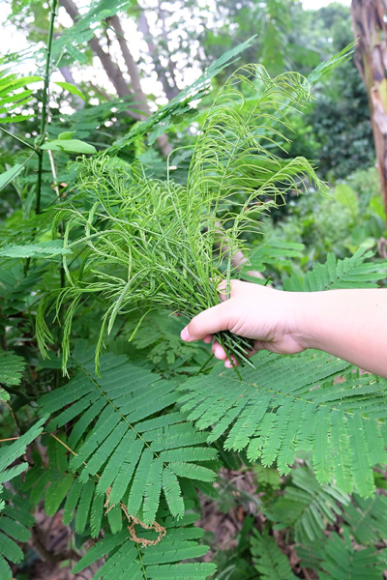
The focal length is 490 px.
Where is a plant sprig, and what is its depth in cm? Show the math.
Position in the image: (183, 218)
Edge pixels: (44, 352), (308, 85)
Apparent span = sqrt((308 - 44)**2 + (352 - 85)**2) = 375 px
True span ~ 40.0 cm
Depth = focal length * true span / apparent span = 490 * 40.0 / 375 = 52.3 cm
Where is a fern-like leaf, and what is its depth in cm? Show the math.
Position in the image: (122, 444)
Edge pixels: (79, 353), (155, 517)
Apparent span = sqrt((155 - 79)**2 + (517 - 353)**2) = 181 px
True span ~ 18.5 cm
Depth = focal length * true span / apparent span = 490 * 18.5 / 181 = 50.1 cm
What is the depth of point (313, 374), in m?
0.49
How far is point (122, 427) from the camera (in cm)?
50.4
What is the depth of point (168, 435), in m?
0.49
